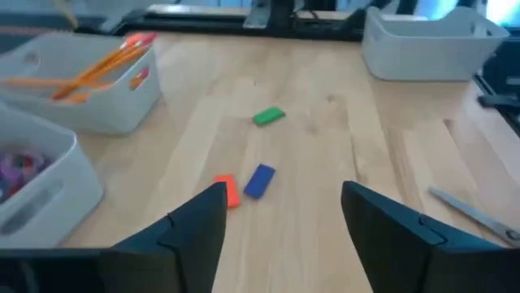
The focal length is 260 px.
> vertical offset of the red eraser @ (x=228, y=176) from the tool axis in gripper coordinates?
8.4 centimetres down
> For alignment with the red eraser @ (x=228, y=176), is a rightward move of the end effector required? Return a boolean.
false
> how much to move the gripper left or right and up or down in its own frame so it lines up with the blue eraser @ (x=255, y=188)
1.8 centimetres to the left, then 9.1 centimetres down
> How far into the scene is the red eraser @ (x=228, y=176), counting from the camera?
31.7 centimetres
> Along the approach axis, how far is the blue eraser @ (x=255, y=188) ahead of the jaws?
17.3 centimetres
